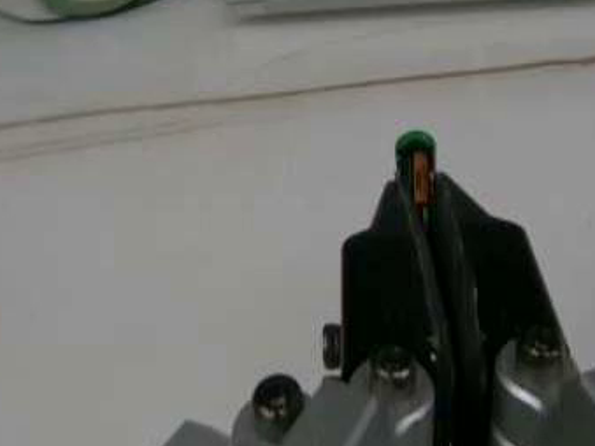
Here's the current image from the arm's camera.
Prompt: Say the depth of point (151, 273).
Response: 316 millimeters.

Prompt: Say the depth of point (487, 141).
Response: 307 millimeters.

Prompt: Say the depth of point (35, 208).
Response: 377 millimeters.

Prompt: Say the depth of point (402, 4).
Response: 395 millimeters.

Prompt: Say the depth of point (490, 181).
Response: 289 millimeters.

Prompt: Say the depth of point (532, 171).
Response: 285 millimeters.

